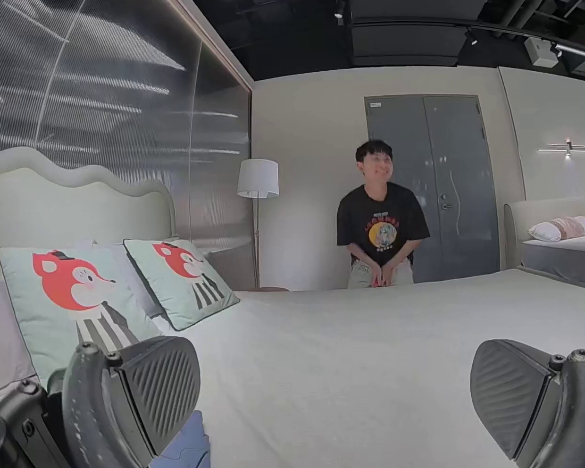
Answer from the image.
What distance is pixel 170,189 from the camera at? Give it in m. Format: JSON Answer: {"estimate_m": 1.677}
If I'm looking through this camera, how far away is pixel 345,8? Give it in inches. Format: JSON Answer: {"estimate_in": 71.9}
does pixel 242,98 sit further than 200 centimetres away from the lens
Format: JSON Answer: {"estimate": true}
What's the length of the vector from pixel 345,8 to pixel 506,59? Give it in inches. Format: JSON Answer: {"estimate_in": 97.6}
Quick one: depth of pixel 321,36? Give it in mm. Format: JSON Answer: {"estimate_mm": 2842}
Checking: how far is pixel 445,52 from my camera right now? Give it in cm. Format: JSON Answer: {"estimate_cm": 227.2}
